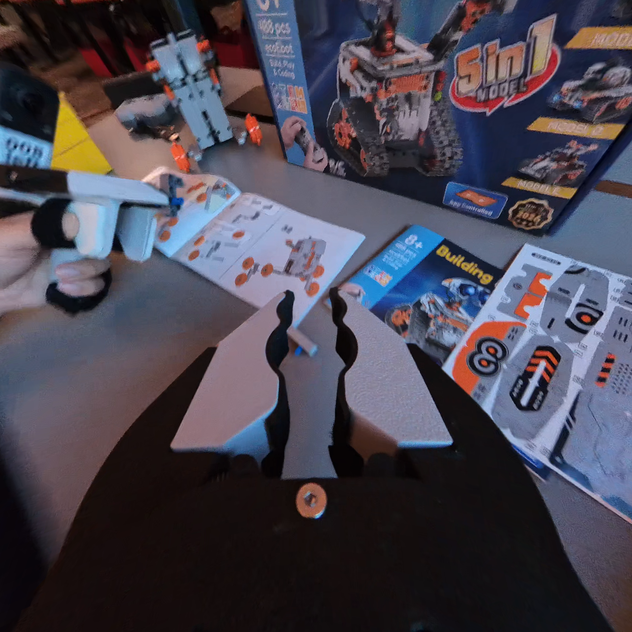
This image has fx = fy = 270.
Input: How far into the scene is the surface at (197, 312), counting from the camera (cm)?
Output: Approximately 26 centimetres
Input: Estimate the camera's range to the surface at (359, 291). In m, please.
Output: Approximately 0.23 metres
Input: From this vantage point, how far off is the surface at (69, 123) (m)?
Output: Approximately 0.37 metres
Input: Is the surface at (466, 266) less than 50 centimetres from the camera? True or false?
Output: True
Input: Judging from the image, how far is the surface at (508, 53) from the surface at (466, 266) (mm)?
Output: Approximately 138 millimetres
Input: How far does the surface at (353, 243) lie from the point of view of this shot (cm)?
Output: Approximately 27 centimetres
